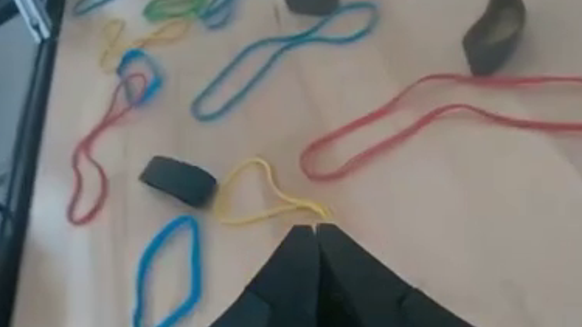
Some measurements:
Q: How far is pixel (x=371, y=282) from me, looking through this camera in inches? No need to be exact. Leave out the unit.
A: 3
Q: Pixel (x=118, y=130) — depth in inches? No need to be exact. Leave out the unit.
A: 15
Q: I want to know how far pixel (x=312, y=0) is from the camera. Give it in inches. No need to be exact. Leave out the unit.
A: 14
Q: Guess how far pixel (x=567, y=56) is from the lens. Give it in inches. No need to be exact. Leave out the unit.
A: 10
Q: Need the closer of pixel (x=542, y=134) and pixel (x=75, y=321) to the camera.
A: pixel (x=542, y=134)
Q: please estimate depth for pixel (x=128, y=189)
Give it in inches. No need to be exact. Leave out the unit.
A: 13
Q: Say how far pixel (x=118, y=130) is from pixel (x=542, y=134). Give it in inches. No need to be exact. Leave out the unit.
A: 11
Q: how far is it pixel (x=75, y=321) to pixel (x=128, y=189)
Give it in inches. No need to be exact. Leave out the unit.
A: 4
